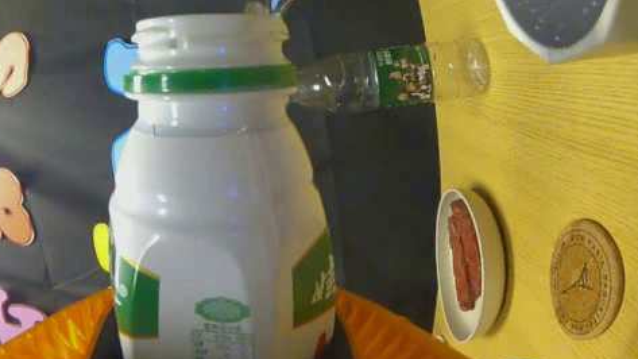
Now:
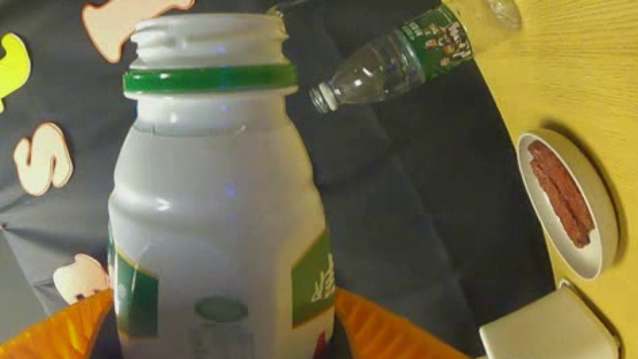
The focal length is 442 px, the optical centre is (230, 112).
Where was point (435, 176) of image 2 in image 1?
[353, 198]
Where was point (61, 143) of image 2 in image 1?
[24, 55]
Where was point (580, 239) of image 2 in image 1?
[466, 303]
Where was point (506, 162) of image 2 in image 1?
[427, 211]
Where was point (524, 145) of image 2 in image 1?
[448, 199]
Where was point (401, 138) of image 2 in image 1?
[335, 153]
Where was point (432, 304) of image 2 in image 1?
hidden
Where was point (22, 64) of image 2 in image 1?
out of view
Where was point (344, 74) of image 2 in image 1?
[297, 77]
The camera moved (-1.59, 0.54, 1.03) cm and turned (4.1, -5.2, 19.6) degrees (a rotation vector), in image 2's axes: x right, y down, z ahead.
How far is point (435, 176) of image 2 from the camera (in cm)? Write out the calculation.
Same point in image 1: (353, 198)
Lens distortion: too large to triangulate
Depth by eye ≈ 67.5 cm
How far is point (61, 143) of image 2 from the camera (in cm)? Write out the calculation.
Same point in image 1: (24, 55)
Lens distortion: too large to triangulate
Depth by eye ≈ 101.0 cm
